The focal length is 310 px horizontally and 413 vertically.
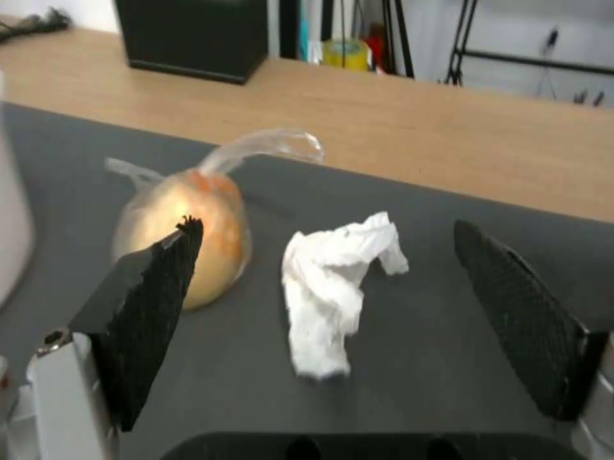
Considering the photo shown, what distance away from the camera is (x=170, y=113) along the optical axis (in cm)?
40.6

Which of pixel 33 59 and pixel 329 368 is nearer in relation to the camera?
pixel 329 368

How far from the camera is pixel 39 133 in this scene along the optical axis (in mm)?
361

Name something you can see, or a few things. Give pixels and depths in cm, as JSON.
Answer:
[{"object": "wrapped ball", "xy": [215, 249], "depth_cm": 20.9}, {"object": "crumpled tissue", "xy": [336, 287], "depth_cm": 19.5}]

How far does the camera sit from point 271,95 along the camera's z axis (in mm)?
452

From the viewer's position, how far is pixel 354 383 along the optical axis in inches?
7.81

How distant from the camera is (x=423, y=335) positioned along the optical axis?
8.70 inches

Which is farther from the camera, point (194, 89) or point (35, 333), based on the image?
point (194, 89)

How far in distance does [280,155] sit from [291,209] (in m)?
0.07

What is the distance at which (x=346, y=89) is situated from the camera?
476mm

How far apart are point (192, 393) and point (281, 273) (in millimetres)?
91

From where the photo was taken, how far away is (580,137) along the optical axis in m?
0.41

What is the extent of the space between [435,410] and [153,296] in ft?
0.57

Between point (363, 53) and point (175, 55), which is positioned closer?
point (175, 55)

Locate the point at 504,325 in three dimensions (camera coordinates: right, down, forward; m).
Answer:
(0.062, 0.023, 0.098)

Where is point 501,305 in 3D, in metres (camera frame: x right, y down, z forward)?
(0.063, 0.019, 0.100)

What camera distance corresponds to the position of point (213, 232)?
20.7 cm

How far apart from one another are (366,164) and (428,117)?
14.1cm
